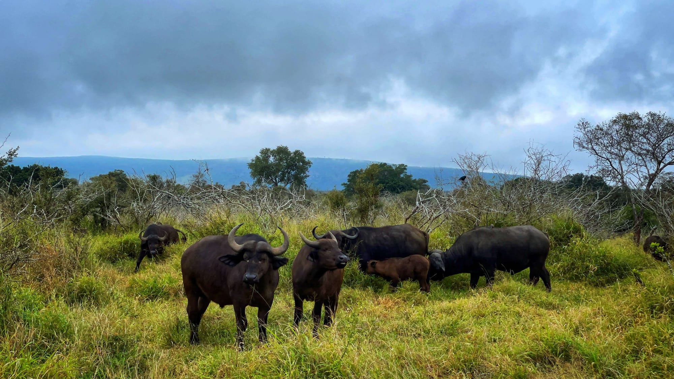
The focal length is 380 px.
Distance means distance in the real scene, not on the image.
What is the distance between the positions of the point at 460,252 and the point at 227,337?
5061mm

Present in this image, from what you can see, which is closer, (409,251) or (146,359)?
(146,359)

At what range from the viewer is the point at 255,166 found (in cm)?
3497

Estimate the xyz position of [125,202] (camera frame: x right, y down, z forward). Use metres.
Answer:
(-8.03, 0.50, 14.38)

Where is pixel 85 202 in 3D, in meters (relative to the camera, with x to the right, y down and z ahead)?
(-8.03, 0.43, 12.09)

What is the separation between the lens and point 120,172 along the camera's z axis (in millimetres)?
25469

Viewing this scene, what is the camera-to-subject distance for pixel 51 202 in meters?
9.63

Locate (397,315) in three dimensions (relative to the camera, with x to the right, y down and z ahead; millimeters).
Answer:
(891, 1866, 5602)

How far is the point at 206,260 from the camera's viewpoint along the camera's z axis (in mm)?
4969

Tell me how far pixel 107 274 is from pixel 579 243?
10.0 m

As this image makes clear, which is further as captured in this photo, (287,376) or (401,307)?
(401,307)

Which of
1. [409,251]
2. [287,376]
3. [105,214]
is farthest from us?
[105,214]

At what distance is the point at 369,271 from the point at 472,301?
8.12ft

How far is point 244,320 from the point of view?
4.61 metres

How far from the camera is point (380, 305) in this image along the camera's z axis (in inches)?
247

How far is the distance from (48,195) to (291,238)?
637cm

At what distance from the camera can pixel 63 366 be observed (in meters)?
3.57

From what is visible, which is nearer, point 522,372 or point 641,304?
point 522,372

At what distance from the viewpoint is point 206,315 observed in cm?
585

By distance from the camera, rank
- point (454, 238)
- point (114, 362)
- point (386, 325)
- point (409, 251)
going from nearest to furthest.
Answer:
point (114, 362) → point (386, 325) → point (409, 251) → point (454, 238)

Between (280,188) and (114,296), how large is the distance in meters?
18.9

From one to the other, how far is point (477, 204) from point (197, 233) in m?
8.08

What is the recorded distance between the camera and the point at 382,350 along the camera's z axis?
3865 millimetres
